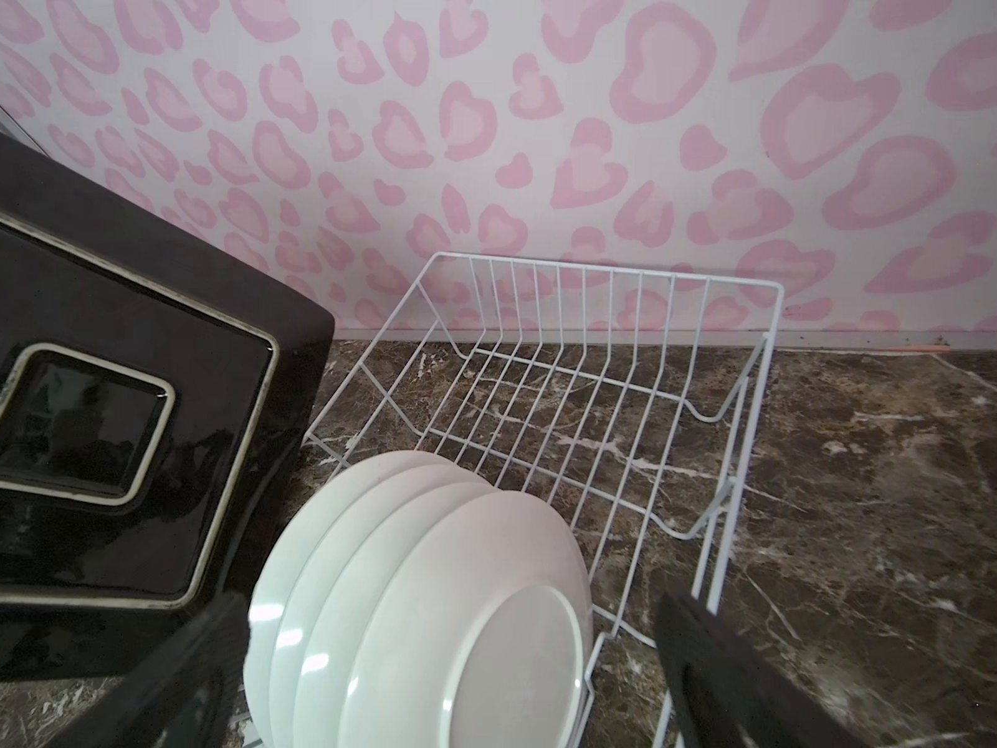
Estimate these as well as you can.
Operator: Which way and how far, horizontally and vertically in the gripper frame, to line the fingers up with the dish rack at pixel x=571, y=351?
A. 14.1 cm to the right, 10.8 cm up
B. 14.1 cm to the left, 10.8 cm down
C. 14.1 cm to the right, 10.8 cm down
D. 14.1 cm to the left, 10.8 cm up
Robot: C
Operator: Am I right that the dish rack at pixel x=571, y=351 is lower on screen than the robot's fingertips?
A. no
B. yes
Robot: A
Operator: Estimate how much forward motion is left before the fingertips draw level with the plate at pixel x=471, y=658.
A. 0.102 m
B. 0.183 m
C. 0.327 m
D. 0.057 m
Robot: D
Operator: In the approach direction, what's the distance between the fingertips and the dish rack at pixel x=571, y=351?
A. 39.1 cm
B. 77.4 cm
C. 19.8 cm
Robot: A
